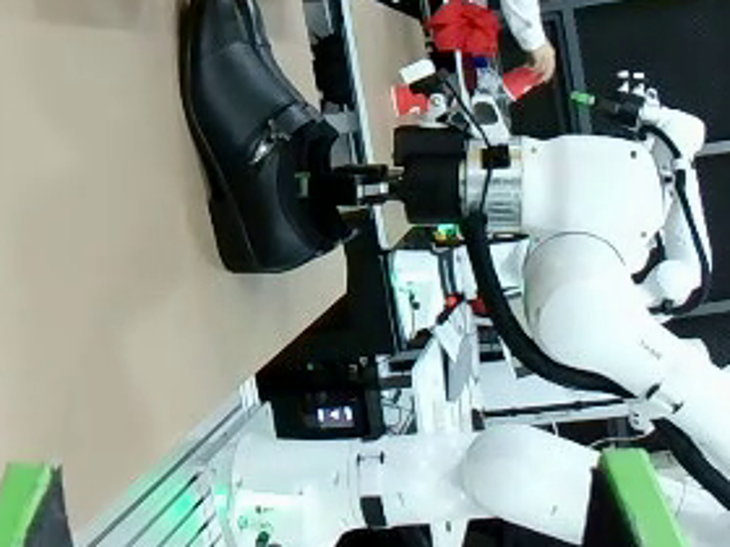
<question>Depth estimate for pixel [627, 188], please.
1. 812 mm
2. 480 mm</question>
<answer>1</answer>
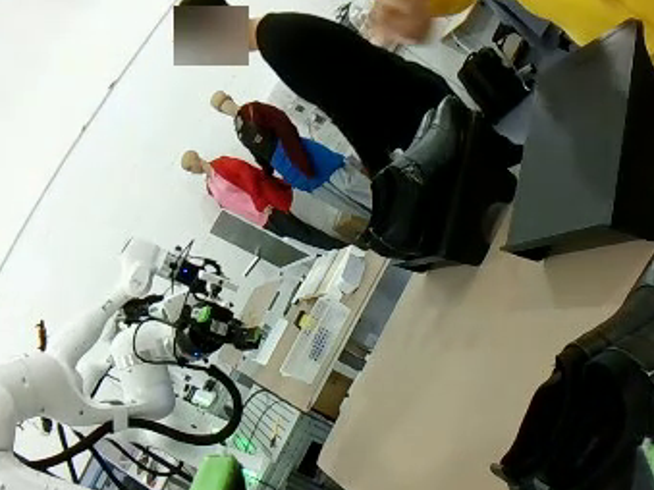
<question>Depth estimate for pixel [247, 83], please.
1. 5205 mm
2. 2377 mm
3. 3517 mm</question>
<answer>1</answer>
